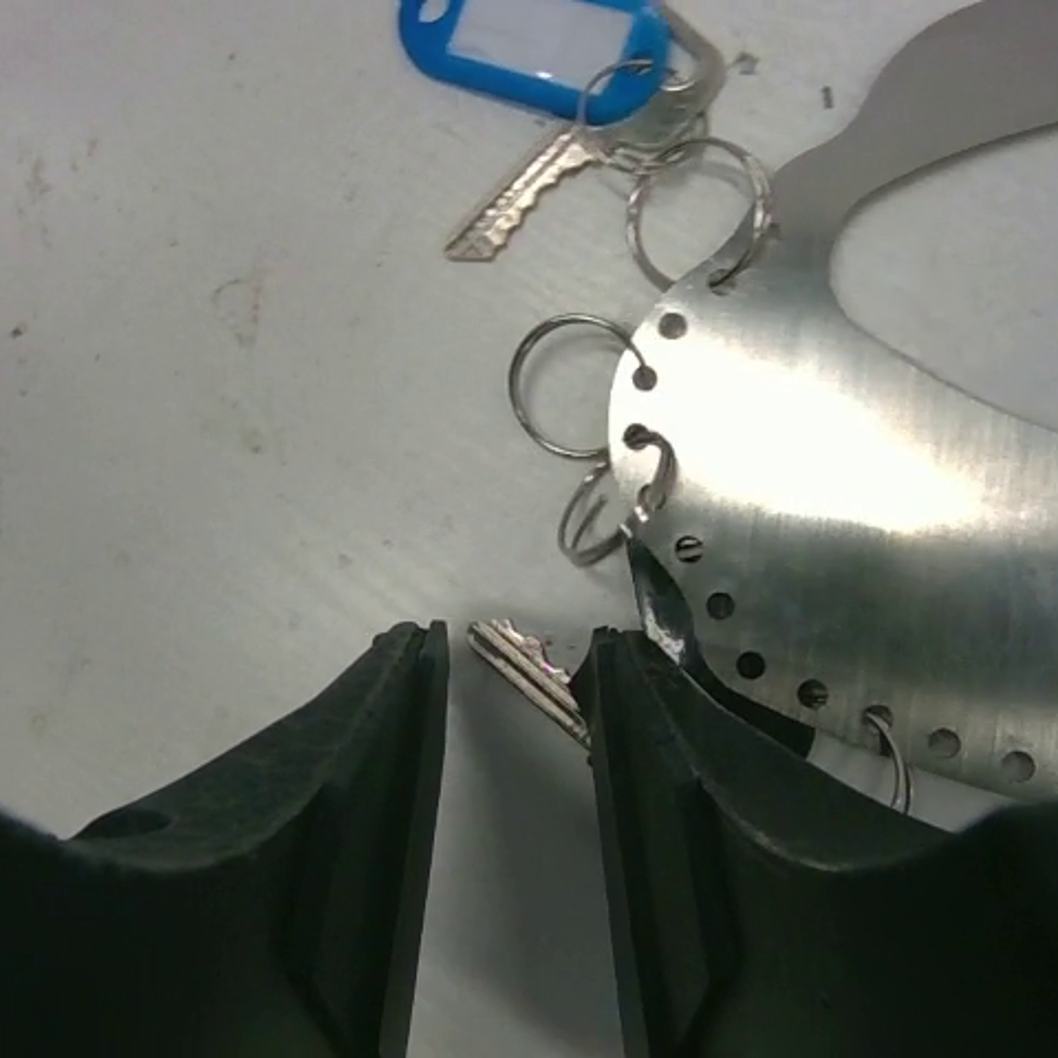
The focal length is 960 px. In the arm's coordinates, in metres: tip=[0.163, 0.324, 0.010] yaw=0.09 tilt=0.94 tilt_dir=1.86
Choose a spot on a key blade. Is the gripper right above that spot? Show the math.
Key blade: at (534, 679)
Going straight down, the gripper lands at: (529, 641)
Error right in the image ~ 0.001 m
Error up in the image ~ -0.006 m
Image right, in the arm's axes = (cos(yaw), sin(yaw)) = (cos(0.09), sin(0.09)) = (0.996, 0.090)
Image up, in the arm's axes = (-sin(yaw), cos(yaw)) = (-0.090, 0.996)
Move = error right * image right + error up * image up = 0.001 * (0.996, 0.090) + (-0.006) * (-0.090, 0.996) = (0.002, -0.006) m
New position = tip + move = (0.163, 0.324) + (0.002, -0.006) = (0.165, 0.318) m
Length of the move = sqrt(0.002**2 + (-0.006)**2) = 0.006 m
Lined up (within 0.02 m)? 0.006 < 0.02, so yes
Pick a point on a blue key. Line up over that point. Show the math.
Blue key: at (532, 54)
Going straight down, the gripper lands at: (529, 641)
Error right in the image ~ 0.001 m
Error up in the image ~ 0.097 m
Image right, in the arm's axes = (cos(yaw), sin(yaw)) = (cos(0.09), sin(0.09)) = (0.996, 0.090)
Image up, in the arm's axes = (-sin(yaw), cos(yaw)) = (-0.090, 0.996)
Move = error right * image right + error up * image up = 0.001 * (0.996, 0.090) + 0.097 * (-0.090, 0.996) = (-0.008, 0.097) m
New position = tip + move = (0.163, 0.324) + (-0.008, 0.097) = (0.155, 0.421) m
Length of the move = sqrt((-0.008)**2 + 0.097**2) = 0.097 m
Already lined up (within 0.02 m)? 0.097 >= 0.02, so no
